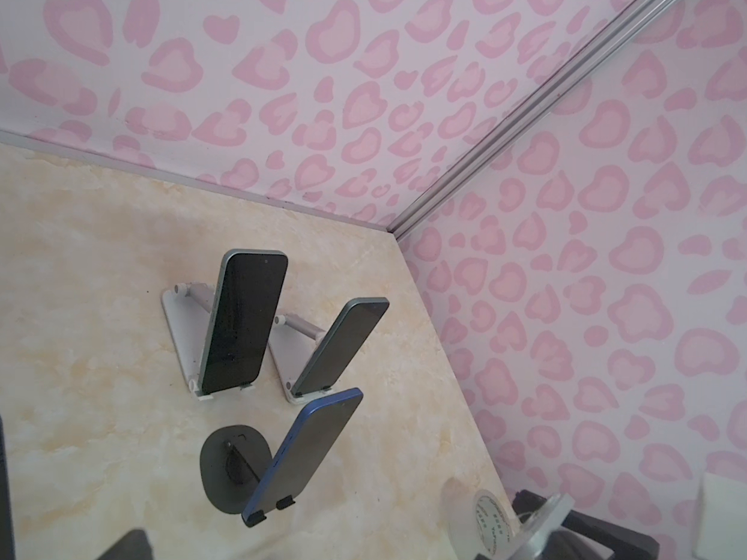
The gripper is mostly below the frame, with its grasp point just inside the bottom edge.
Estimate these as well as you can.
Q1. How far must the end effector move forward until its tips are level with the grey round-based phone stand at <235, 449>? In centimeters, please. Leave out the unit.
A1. 25

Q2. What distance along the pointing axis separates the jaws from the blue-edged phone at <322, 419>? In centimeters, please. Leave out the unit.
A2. 20

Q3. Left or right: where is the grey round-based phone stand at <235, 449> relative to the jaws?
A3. left

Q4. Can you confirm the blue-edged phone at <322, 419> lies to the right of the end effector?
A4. no

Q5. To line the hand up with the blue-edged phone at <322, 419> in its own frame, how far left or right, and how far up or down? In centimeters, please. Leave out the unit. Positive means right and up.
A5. -2, -13

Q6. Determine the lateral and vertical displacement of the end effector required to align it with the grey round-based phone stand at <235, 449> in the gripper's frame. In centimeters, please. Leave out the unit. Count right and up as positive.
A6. -12, -21

